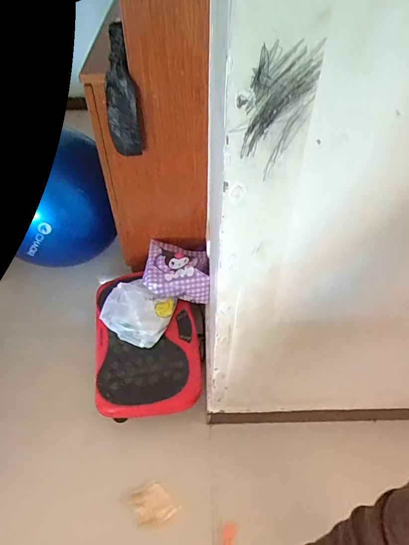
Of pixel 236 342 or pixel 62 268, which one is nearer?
pixel 236 342

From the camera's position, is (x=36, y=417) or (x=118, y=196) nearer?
(x=118, y=196)

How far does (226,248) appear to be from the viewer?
65.4cm

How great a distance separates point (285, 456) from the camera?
1200 millimetres

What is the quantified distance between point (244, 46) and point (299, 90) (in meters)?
0.083

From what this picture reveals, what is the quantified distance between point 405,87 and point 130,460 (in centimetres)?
114.3

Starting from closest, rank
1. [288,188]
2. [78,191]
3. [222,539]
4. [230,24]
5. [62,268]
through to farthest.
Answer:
1. [230,24]
2. [288,188]
3. [222,539]
4. [78,191]
5. [62,268]

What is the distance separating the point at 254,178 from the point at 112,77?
67.3cm

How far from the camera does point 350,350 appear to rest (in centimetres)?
95.8

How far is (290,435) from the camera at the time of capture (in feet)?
4.055

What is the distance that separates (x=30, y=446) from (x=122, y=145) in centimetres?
112.0

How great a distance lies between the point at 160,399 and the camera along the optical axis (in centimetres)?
118.8

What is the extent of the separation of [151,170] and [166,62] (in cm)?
35.2

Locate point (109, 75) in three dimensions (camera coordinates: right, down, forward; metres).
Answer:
(-0.249, -0.515, 1.005)

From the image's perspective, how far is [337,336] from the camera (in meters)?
0.911

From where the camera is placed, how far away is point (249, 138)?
0.499 meters

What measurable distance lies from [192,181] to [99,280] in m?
0.606

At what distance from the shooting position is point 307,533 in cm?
105.5

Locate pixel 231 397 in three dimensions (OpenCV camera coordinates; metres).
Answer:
(0.079, 0.363, 1.116)

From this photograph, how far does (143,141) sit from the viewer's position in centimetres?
115.5

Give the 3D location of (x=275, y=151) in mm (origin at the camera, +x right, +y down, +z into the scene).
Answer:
(95, -162, 513)

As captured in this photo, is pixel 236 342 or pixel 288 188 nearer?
pixel 288 188

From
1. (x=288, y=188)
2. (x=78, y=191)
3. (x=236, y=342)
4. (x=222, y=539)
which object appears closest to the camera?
(x=288, y=188)
